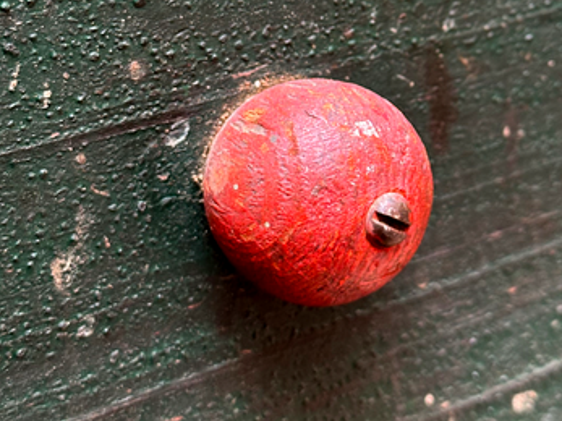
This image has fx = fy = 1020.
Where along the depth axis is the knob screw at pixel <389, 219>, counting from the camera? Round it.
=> The camera sees the knob screw at pixel <389, 219> at a depth of 15 cm.
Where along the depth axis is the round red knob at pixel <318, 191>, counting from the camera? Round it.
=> The camera sees the round red knob at pixel <318, 191> at a depth of 15 cm.
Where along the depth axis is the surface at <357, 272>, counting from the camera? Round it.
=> The camera sees the surface at <357, 272> at a depth of 16 cm.
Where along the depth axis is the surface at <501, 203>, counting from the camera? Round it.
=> The camera sees the surface at <501, 203> at a depth of 20 cm.
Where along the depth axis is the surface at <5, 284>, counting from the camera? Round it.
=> The camera sees the surface at <5, 284> at a depth of 16 cm.
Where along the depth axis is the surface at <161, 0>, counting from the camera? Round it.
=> The camera sees the surface at <161, 0> at a depth of 17 cm.
